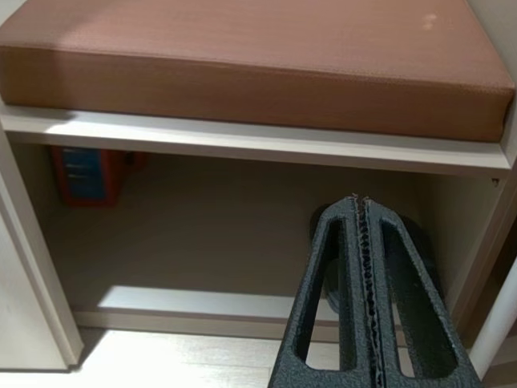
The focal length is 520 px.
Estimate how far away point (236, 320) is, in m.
0.94
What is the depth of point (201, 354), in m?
0.93
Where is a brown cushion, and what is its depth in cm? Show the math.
Location: (212, 36)
Opposite edges: (6, 20), (499, 58)
Size in pixels = √((499 - 6)² + (58 - 20)²) = 494 px
Actual size ≈ 65.7 cm
Depth = focal length × actual size / size in pixels = 520 × 65.7 / 494 = 69.2 cm
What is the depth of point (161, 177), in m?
1.16
